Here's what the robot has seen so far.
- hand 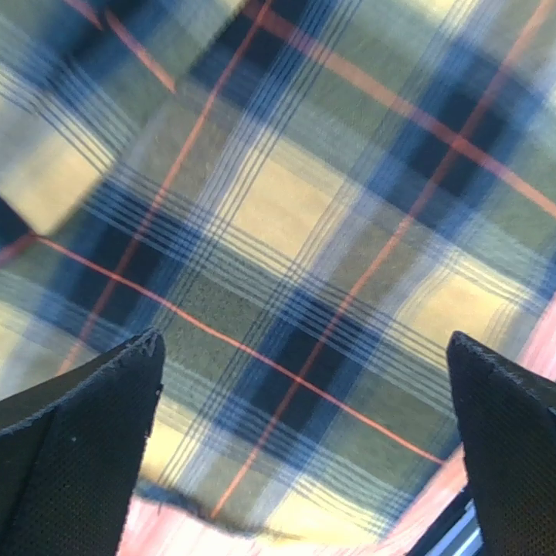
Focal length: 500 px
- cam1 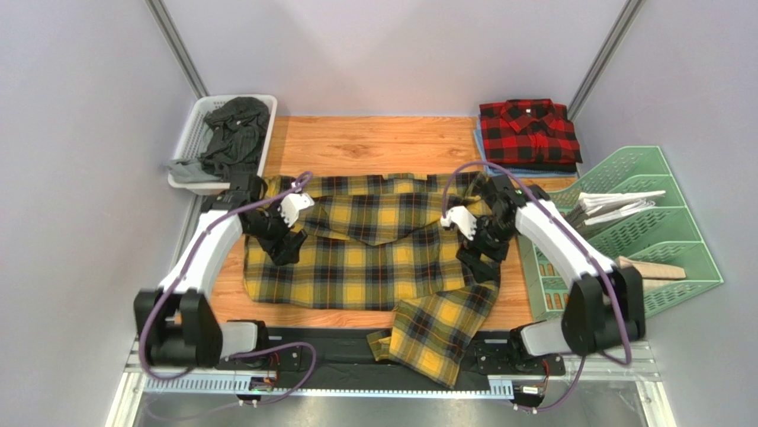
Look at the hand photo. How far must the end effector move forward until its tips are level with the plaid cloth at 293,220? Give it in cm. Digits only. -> 9.2
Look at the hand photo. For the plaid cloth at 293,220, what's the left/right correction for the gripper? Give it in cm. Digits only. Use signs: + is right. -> -0.6
